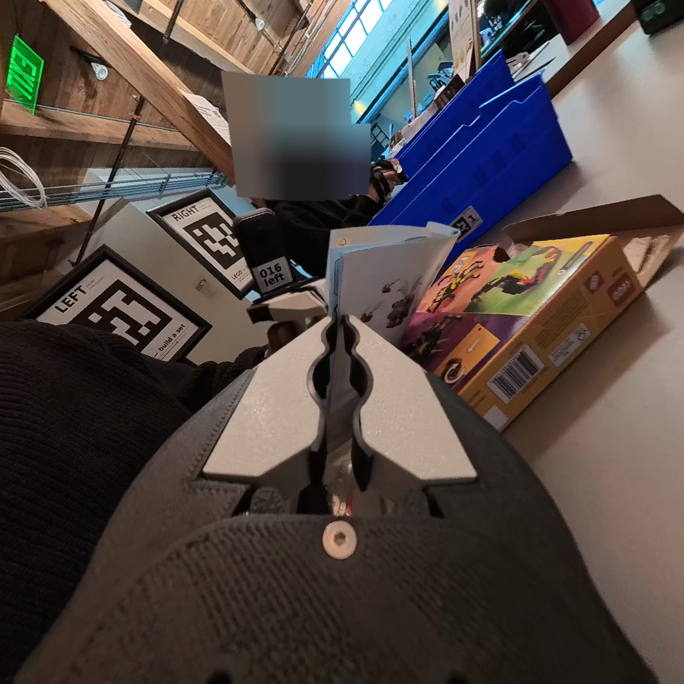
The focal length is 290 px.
[request] Camera-to-grey table near [592, 481] range? Report lengths in cm. No need to be exact. Format: JSON
[reply] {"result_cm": 13}
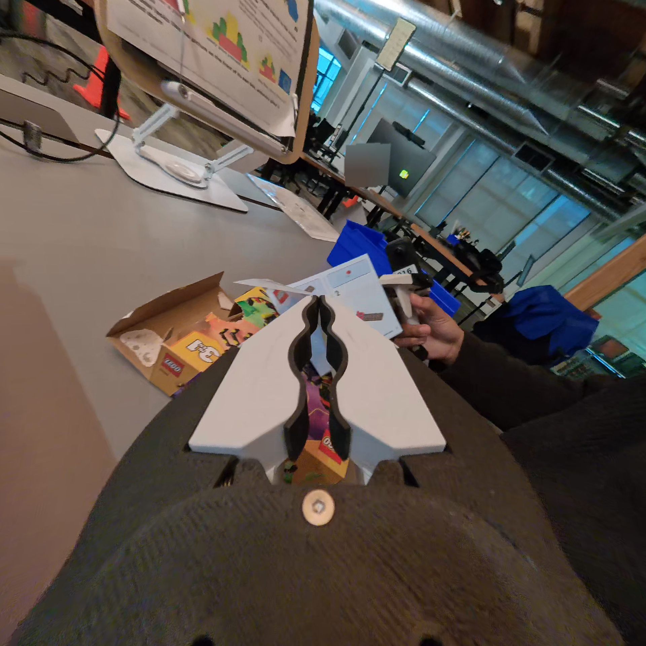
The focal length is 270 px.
[request] Camera-to-grey table near [105, 262] range? Report lengths in cm. No need to be exact. Format: JSON
[reply] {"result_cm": 26}
